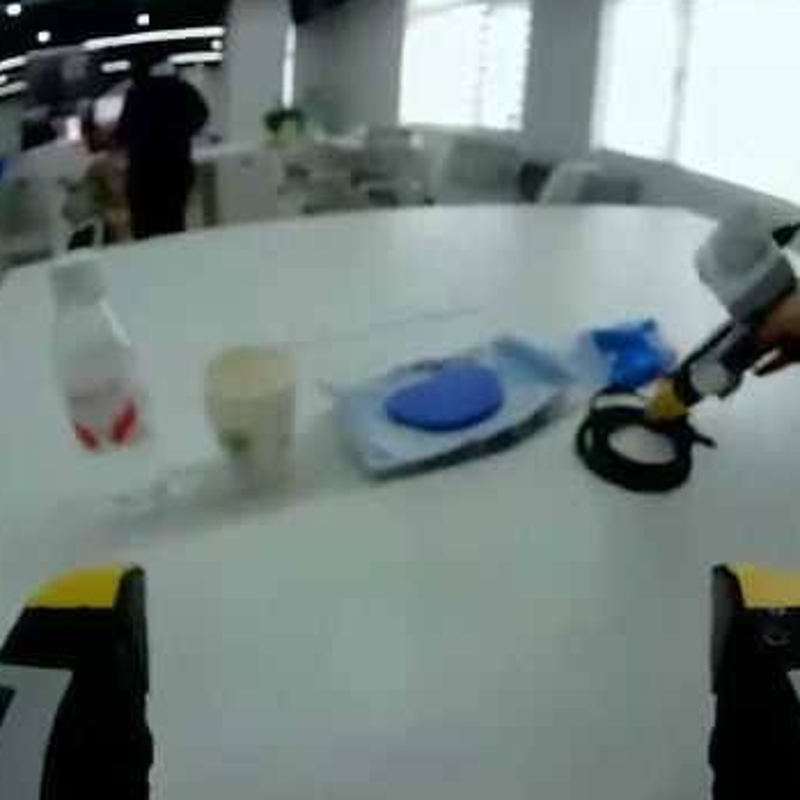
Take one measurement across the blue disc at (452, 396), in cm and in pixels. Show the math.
Actual size ≈ 9.7 cm
Edge pixels: (388, 396), (503, 396)
Size in pixels = 503 - 388 = 115 px
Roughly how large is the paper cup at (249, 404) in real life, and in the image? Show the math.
Actual size ≈ 9.4 cm
Edge pixels: (249, 344), (249, 480)
Size in pixels = 480 - 344 = 136 px
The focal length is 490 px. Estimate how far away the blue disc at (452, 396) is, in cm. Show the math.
Depth = focal length · actual size / size in pixels = 490 · 9.7 / 115 = 41.3 cm
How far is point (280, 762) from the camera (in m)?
0.158
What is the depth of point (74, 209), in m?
1.760
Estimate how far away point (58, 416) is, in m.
0.357
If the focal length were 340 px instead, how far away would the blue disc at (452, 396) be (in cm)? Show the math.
Depth = focal length · actual size / size in pixels = 340 · 9.7 / 115 = 28.7 cm
